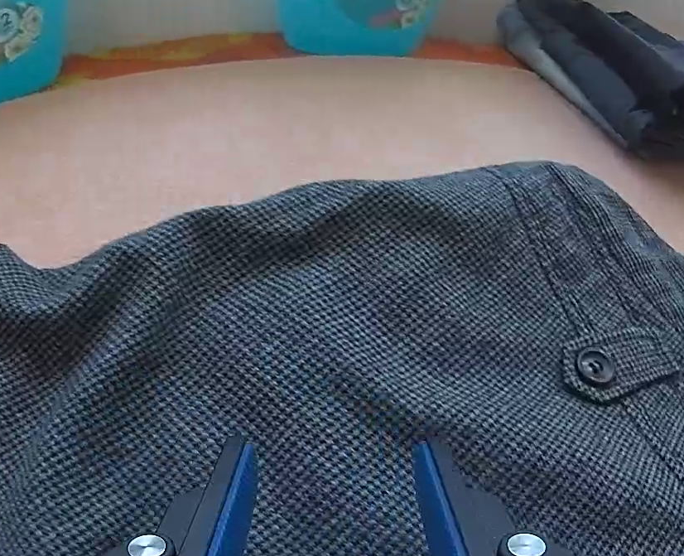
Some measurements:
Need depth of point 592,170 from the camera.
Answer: That's 0.359 meters.
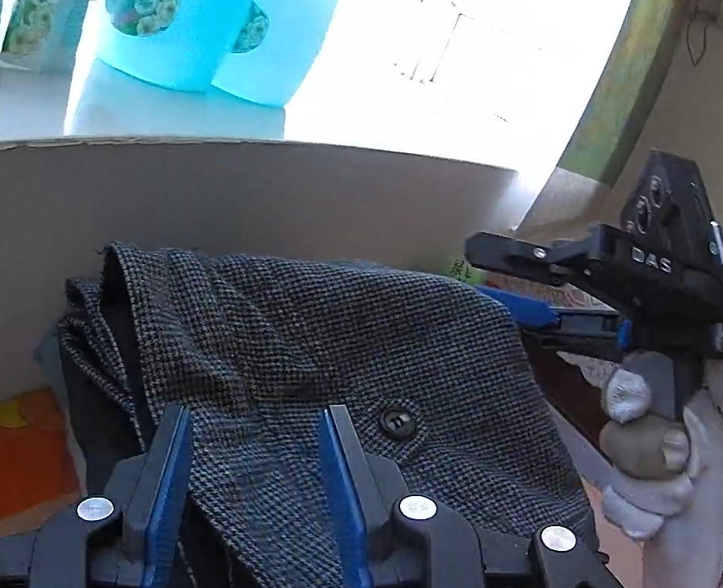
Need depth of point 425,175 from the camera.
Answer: That's 0.524 meters.
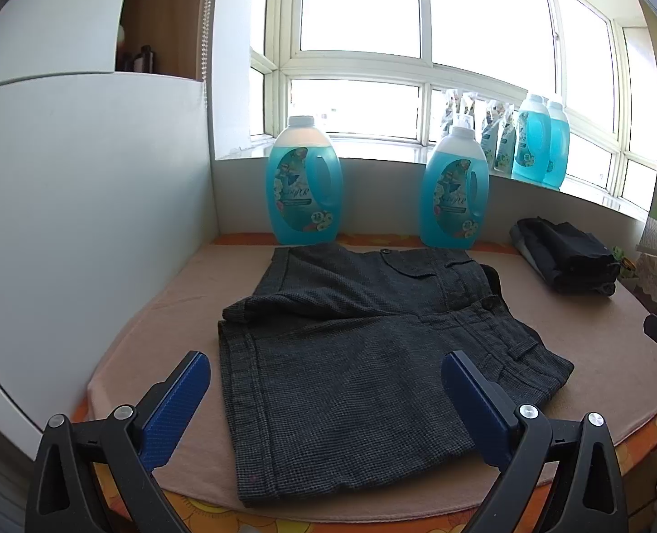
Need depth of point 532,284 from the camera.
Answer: That's 0.457 meters.
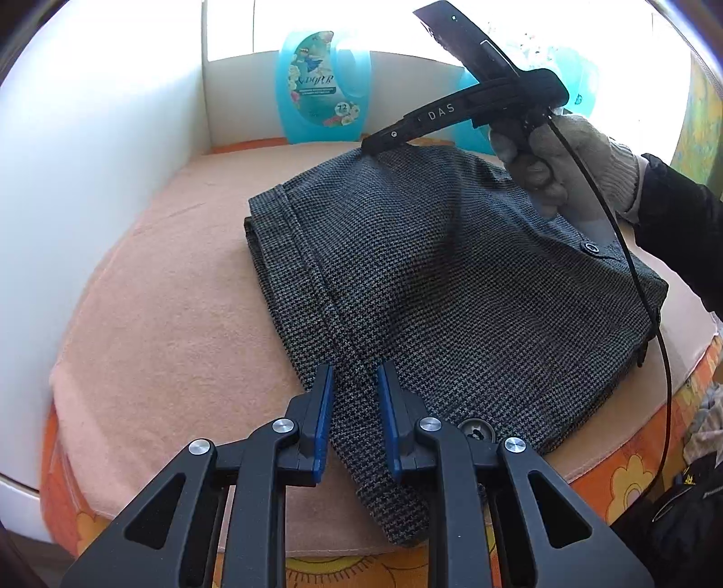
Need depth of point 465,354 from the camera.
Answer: That's 0.133 meters.
